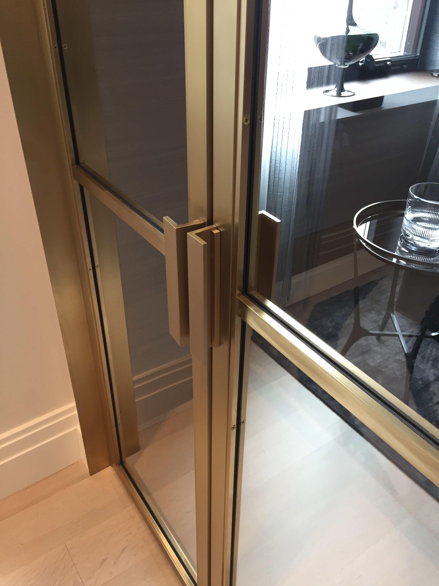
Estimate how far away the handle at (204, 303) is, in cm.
67.6
